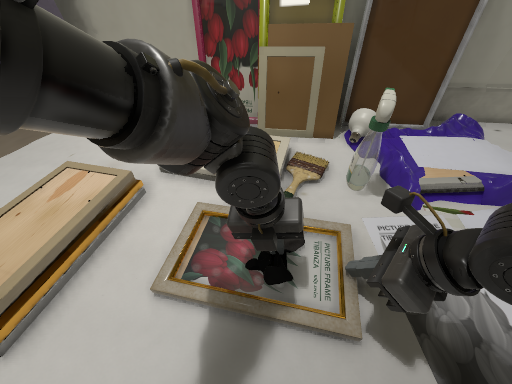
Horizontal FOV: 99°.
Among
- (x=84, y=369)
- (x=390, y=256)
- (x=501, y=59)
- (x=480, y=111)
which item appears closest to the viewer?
(x=390, y=256)

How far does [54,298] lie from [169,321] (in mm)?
217

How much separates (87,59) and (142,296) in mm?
389

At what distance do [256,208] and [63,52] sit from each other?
0.205 meters

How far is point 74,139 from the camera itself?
2.489 ft

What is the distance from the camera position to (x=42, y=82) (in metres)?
0.082

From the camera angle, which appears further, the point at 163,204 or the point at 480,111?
the point at 480,111

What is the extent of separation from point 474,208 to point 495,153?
0.207m

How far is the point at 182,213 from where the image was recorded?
505 millimetres

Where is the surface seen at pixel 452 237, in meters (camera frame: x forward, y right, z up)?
(0.230, 0.208, -0.048)

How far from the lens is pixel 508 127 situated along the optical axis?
28.14 inches

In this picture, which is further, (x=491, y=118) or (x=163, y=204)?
(x=491, y=118)

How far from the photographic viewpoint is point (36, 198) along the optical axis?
45.7 cm

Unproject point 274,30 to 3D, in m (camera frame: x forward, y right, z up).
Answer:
(0.592, 0.050, 0.440)

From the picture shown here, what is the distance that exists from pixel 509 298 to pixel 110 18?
1091mm

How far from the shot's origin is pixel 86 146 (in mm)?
723

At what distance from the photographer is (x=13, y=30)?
0.228 ft

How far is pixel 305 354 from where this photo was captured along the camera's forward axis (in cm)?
31.2

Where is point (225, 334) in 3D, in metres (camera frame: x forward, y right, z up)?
(0.332, -0.047, -0.218)

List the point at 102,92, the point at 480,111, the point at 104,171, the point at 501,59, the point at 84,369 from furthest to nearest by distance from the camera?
the point at 480,111 → the point at 501,59 → the point at 104,171 → the point at 84,369 → the point at 102,92

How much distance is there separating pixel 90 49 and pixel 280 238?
11.57 inches

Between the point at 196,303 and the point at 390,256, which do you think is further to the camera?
the point at 196,303

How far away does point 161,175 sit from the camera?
604 millimetres
